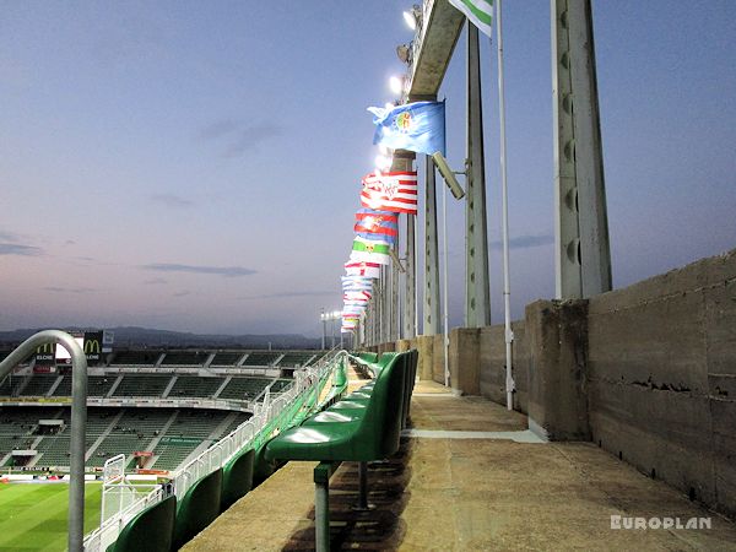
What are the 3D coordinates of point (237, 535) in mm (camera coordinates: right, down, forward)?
(-599, 1189, 2508)

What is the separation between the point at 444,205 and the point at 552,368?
902 cm

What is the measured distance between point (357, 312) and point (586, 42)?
45.6 m

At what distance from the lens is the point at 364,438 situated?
7.33 ft

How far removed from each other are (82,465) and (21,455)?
51.4 meters

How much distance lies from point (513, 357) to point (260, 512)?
20.0 feet

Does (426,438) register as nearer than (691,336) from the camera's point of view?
No

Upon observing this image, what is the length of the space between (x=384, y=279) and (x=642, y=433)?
119 ft

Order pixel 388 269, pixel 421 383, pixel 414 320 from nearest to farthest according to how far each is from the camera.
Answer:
pixel 421 383
pixel 414 320
pixel 388 269

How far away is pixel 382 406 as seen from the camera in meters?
2.28

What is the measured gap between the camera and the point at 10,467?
41375mm

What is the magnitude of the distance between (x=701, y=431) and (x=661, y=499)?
459mm

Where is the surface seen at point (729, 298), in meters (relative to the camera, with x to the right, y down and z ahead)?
(1.78, 0.11, 2.69)

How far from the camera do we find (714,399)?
2.81m

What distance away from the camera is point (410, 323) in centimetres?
2475

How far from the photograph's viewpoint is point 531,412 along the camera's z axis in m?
5.88

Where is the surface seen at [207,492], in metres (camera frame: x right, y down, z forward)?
(-0.88, 1.19, 3.00)

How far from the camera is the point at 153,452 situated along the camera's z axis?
1726 inches

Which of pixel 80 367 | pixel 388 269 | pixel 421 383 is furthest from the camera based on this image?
pixel 388 269

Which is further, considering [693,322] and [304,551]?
[693,322]

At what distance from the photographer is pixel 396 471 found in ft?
12.6

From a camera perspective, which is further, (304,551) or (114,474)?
(114,474)

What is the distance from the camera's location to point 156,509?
2137mm
